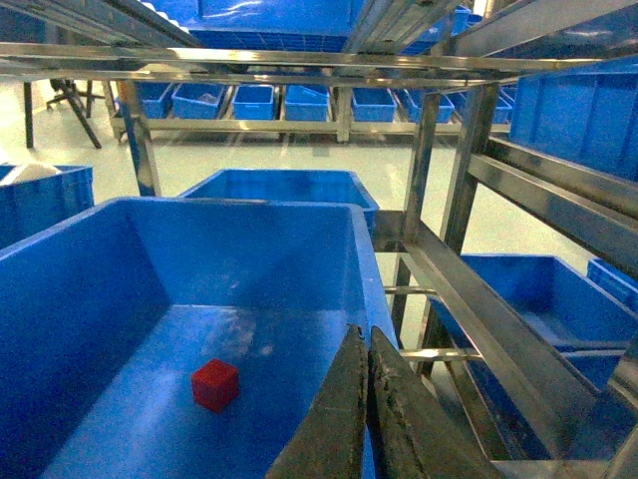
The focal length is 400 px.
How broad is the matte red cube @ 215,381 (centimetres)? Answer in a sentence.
The estimated width of the matte red cube @ 215,381 is 5.3 centimetres.
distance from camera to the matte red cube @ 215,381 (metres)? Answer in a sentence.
In camera coordinates, the matte red cube @ 215,381 has a depth of 0.409 metres.
